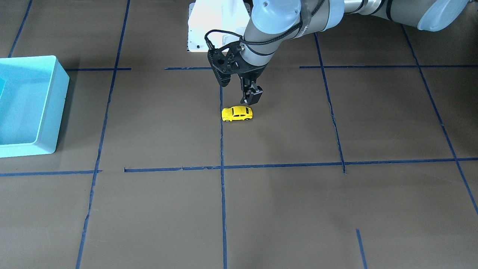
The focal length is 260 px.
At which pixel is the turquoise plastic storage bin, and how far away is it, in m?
(33, 89), 0.918 m
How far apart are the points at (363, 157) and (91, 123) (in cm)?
93.4
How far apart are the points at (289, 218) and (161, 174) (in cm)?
41.9
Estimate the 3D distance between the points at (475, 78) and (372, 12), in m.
0.649
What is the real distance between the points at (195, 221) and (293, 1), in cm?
62.3
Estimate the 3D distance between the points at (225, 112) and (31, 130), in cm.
64.4
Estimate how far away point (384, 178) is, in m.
0.845
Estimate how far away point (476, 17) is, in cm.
118.9
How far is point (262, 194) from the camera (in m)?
0.804
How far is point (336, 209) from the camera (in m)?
0.793
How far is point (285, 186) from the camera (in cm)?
81.4
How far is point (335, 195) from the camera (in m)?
0.814
